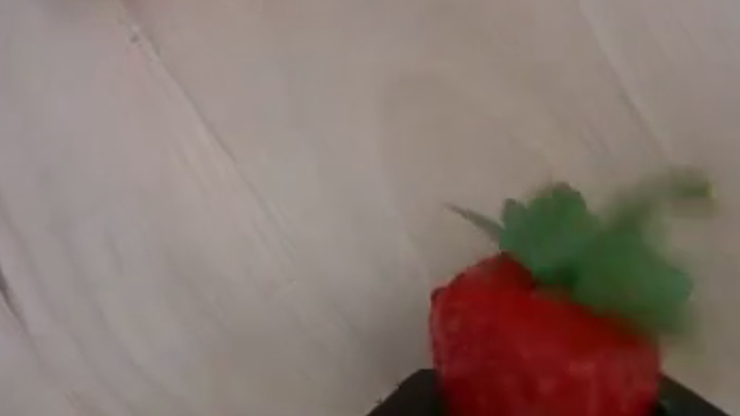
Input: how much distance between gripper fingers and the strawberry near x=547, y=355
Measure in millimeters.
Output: 24 mm
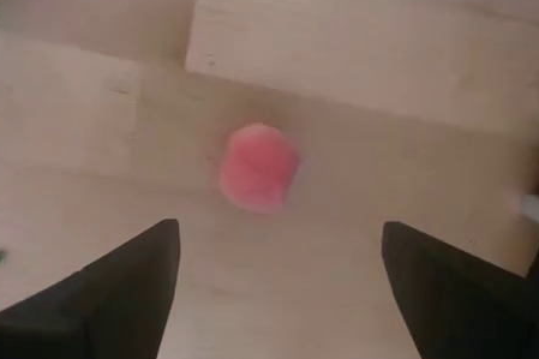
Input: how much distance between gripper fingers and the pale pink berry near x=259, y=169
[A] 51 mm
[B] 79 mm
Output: A
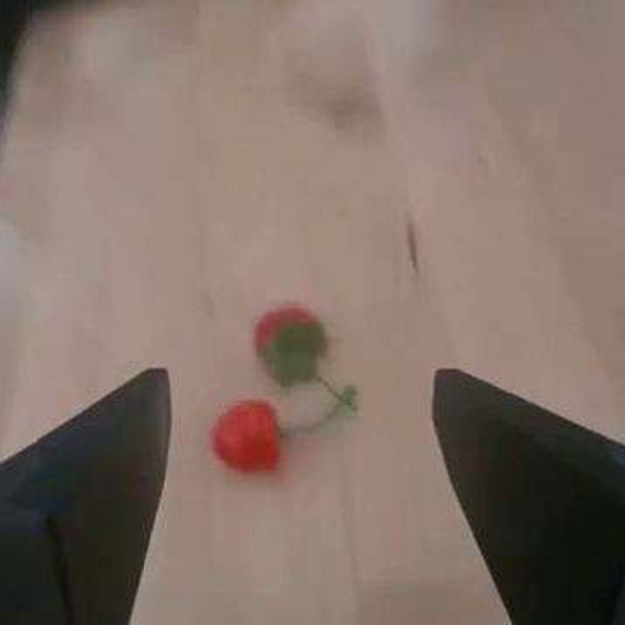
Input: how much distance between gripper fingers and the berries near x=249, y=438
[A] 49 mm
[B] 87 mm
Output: B
